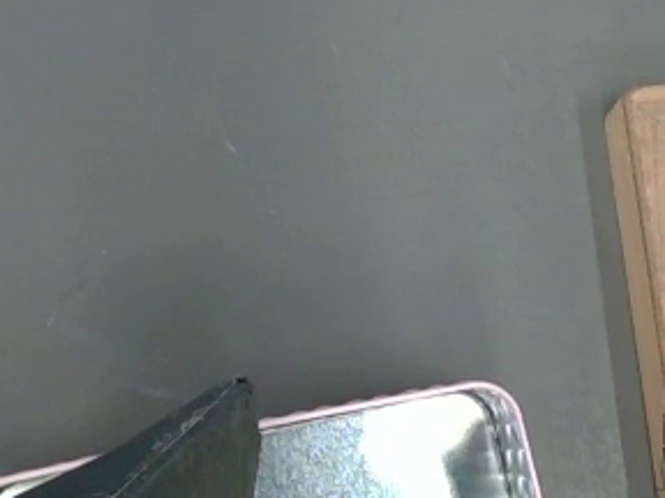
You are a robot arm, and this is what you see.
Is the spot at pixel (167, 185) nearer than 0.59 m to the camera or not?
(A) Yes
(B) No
(A) Yes
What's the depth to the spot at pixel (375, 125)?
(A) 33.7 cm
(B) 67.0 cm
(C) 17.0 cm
(A) 33.7 cm
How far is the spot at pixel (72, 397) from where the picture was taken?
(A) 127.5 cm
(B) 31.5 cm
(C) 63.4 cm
(B) 31.5 cm
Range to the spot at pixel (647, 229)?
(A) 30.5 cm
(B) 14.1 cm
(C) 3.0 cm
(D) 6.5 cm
(A) 30.5 cm
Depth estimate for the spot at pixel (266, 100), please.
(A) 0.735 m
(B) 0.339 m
(B) 0.339 m
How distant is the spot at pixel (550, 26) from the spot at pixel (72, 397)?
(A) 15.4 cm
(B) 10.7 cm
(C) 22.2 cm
(C) 22.2 cm
